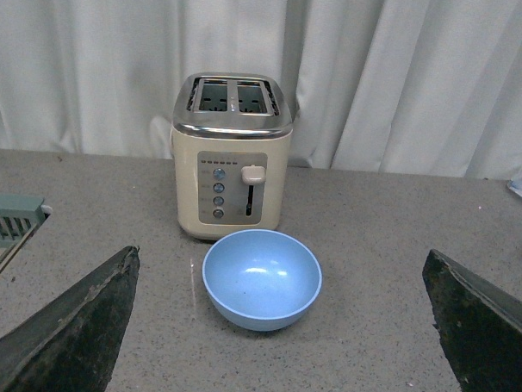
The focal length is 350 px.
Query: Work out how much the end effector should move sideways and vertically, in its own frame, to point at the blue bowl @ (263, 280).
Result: The alignment correction needed for the blue bowl @ (263, 280) in the gripper's own frame is 1.2 centimeters to the right and 25.1 centimeters down.
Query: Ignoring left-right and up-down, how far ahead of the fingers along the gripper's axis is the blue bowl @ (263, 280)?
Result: The approach depth from the fingertips to the blue bowl @ (263, 280) is about 25.3 centimeters.
